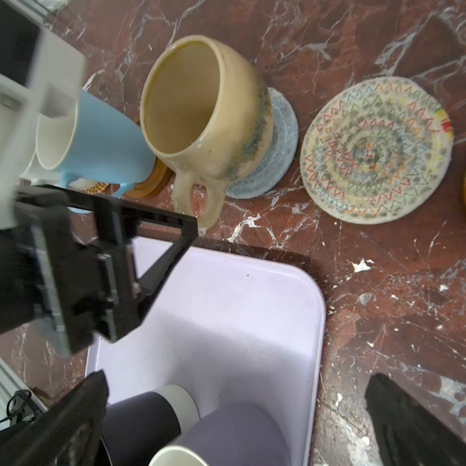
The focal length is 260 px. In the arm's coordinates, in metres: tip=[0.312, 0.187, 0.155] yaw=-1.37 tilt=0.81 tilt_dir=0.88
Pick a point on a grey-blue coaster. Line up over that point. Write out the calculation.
Grey-blue coaster: pixel (277, 161)
Where the gripper would land: (324, 322)
Gap right in the image ≈ -0.036 m
Gap up in the image ≈ 0.132 m
Image right, in the arm's axes = (cos(yaw), sin(yaw)) = (cos(-1.37), sin(-1.37)) = (0.199, -0.980)
Image up, in the arm's axes = (-sin(yaw), cos(yaw)) = (0.980, 0.199)
Move = gap right × image right + gap up × image up = -0.036 × (0.199, -0.980) + 0.132 × (0.980, 0.199) = (0.122, 0.062) m
New position = tip + move = (0.312, 0.187) + (0.122, 0.062) = (0.434, 0.249) m
Distance to move = √(0.122² + 0.062²) = 0.137 m
Lined up before moving (within 0.02 m)? 0.137 ≥ 0.02, so no
